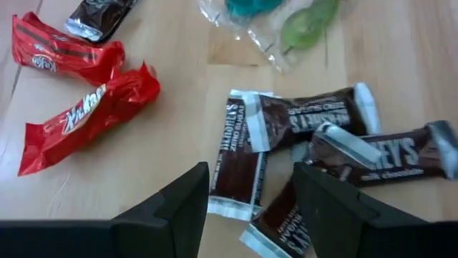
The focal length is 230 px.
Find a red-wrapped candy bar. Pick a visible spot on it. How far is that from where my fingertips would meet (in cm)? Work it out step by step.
Where the fingertips would meet: at (252, 171), depth ≈ 11.0 cm
Red-wrapped candy bar: at (110, 106), depth ≈ 12.8 cm
Ahead = object depth − fingertip depth = 12.8 − 11.0 = 1.8 cm
Right of the fingertips ≈ -7.7 cm
Down from the fingertips ≈ -3.3 cm
Distance = √(ahead² + right² + down²) = √(1.8² + (-7.7)² + (-3.3)²) = 8.6 cm
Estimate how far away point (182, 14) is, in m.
0.164
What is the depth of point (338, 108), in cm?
12.9
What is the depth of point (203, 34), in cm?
15.9
